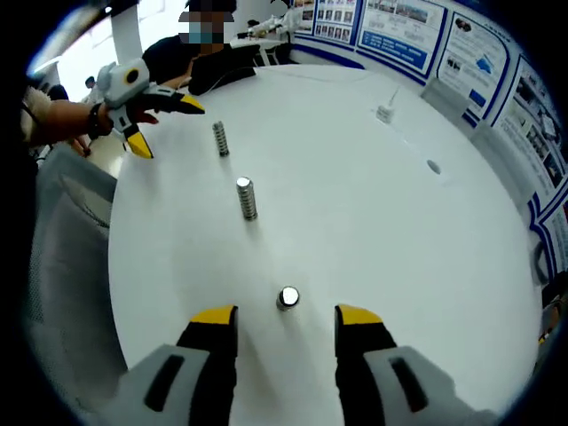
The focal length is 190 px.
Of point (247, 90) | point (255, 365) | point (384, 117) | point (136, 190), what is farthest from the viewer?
point (247, 90)

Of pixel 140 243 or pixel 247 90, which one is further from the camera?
pixel 247 90

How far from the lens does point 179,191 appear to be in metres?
0.223

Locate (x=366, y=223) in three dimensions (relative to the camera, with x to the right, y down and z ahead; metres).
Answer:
(0.097, 0.005, 0.214)

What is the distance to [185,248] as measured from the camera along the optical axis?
0.184 meters

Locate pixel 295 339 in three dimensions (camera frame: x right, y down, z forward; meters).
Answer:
(0.007, 0.110, 0.147)

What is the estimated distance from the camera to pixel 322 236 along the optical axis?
202 millimetres

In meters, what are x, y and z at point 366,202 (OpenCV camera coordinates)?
(0.104, -0.022, 0.230)

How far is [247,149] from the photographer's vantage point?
26.9 centimetres

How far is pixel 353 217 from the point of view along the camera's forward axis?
8.55 inches

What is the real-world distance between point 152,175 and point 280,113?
0.878 ft

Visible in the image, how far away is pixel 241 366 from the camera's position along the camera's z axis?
0.128 metres

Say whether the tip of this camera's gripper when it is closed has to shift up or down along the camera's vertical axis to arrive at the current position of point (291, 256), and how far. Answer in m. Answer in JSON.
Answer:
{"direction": "up", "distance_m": 0.024}

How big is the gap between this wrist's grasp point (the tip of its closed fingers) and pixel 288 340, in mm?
53

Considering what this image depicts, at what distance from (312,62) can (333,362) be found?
12.898 feet

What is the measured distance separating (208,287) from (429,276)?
10.30 inches

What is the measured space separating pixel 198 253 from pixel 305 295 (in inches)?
4.71

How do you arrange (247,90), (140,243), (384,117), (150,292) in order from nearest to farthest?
(150,292) < (140,243) < (384,117) < (247,90)

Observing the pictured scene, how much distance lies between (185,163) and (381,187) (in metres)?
0.297

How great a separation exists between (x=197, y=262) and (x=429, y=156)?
0.474 meters

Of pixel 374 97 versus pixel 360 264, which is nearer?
pixel 360 264

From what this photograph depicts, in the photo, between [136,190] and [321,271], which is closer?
[321,271]

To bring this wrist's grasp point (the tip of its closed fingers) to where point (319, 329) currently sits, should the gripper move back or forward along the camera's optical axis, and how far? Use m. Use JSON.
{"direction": "forward", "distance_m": 0.027}

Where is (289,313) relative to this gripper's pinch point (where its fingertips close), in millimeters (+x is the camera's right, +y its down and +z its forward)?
(-2, 26, 34)

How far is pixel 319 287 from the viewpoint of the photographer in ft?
0.568

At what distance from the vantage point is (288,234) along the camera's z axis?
0.659 feet

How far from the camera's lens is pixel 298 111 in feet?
1.126
